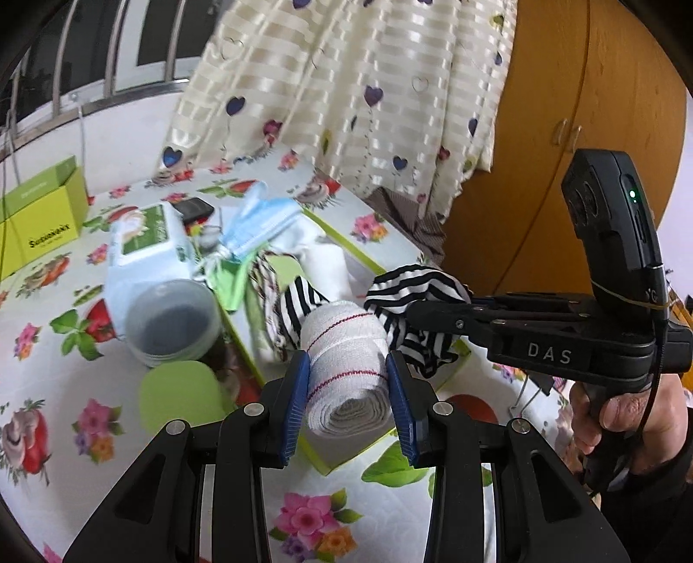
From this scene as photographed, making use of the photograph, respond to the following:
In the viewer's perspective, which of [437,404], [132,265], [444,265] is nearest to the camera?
[437,404]

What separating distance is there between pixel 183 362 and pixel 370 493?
14.3cm

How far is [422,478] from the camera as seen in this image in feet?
0.489

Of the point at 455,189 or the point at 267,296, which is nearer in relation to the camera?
the point at 267,296

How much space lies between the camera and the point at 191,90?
1.146ft

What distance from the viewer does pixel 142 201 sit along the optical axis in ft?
1.200

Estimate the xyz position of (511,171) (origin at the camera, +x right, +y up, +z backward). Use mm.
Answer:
(570, 408, -711)

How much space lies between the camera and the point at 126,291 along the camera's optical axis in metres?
0.158

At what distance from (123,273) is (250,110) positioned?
0.449 metres

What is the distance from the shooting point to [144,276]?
6.62 inches

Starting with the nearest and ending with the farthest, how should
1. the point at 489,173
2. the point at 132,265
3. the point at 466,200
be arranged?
the point at 132,265, the point at 489,173, the point at 466,200

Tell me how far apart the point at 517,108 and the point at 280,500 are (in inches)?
41.95

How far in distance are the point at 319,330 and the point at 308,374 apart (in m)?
0.027

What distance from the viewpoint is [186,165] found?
0.456m

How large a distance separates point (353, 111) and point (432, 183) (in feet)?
1.393

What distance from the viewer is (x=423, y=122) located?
633 millimetres

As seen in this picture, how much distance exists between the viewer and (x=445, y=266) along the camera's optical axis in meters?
1.047

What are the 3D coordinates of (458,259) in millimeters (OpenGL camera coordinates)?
(451, 126, -989)

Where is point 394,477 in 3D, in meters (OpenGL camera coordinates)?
(0.034, -0.128, -0.149)

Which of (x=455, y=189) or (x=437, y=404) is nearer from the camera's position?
(x=437, y=404)

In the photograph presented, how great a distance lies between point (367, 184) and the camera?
796 mm

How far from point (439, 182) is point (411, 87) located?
0.349m

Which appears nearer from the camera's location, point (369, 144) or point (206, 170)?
point (206, 170)
